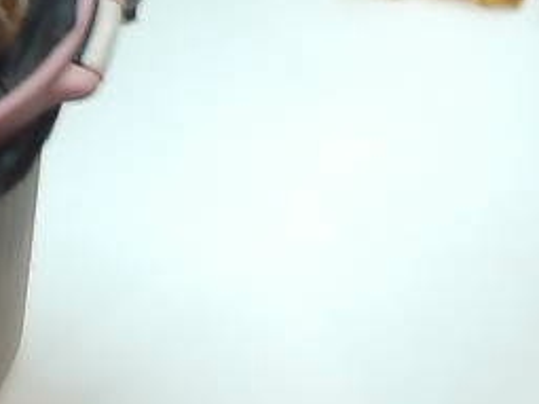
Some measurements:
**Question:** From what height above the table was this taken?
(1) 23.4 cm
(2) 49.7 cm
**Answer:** (2) 49.7 cm

